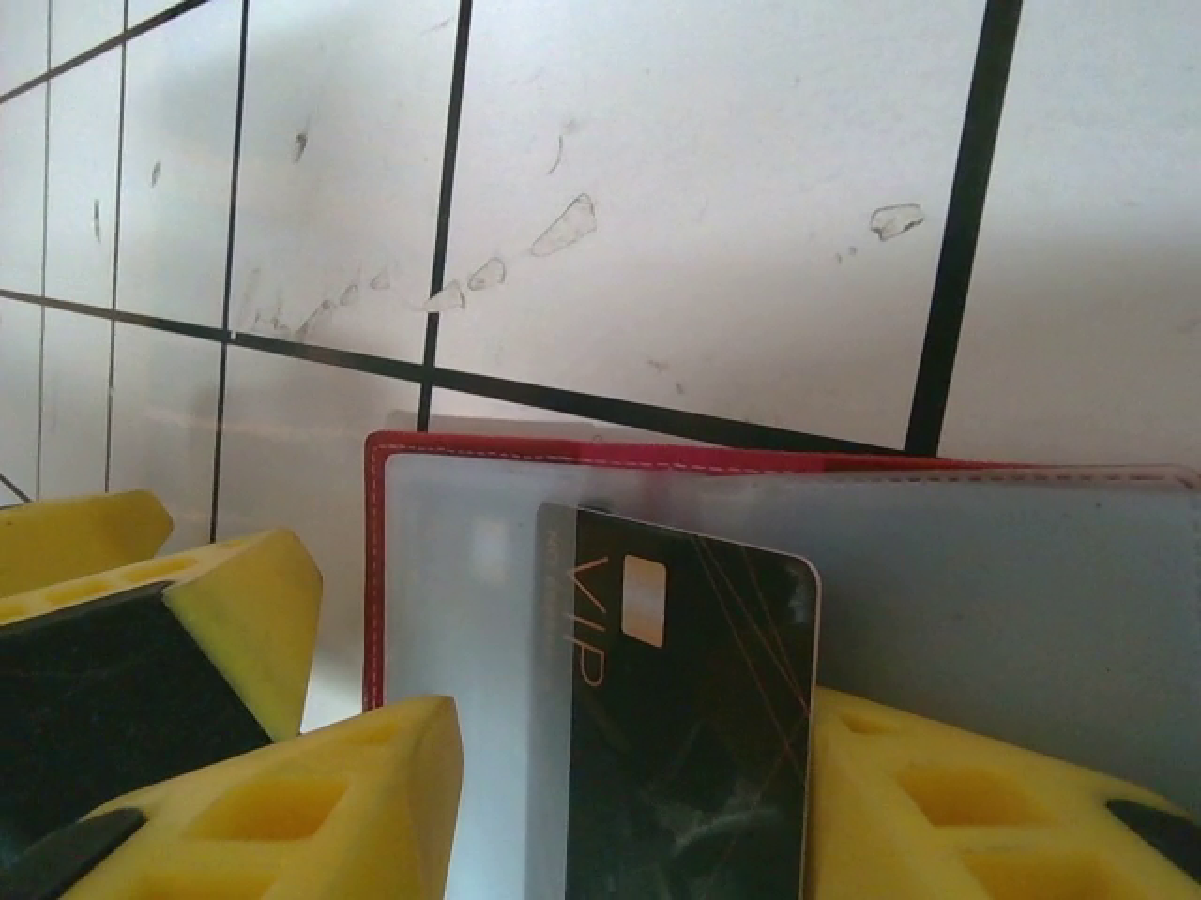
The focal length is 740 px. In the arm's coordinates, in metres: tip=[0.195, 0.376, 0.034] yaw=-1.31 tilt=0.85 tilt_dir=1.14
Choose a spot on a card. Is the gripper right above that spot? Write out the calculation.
Card: pixel (685, 629)
Spot straight below the gripper: (668, 710)
Offset right in the image ≈ 0.004 m
Offset up in the image ≈ 0.011 m
Image right, in the arm's axes = (cos(yaw), sin(yaw)) = (cos(-1.31), sin(-1.31)) = (0.258, -0.966)
Image up, in the arm's axes = (-sin(yaw), cos(yaw)) = (0.966, 0.258)
Move = offset right * image right + offset up * image up = 0.004 * (0.258, -0.966) + 0.011 * (0.966, 0.258) = (0.012, -0.001) m
New position = tip + move = (0.195, 0.376) + (0.012, -0.001) = (0.207, 0.375) m
Distance to move = sqrt(0.012^2 + (-0.001)^2) = 0.012 m
Lined up (within 0.02 m)? 0.012 < 0.02, so yes
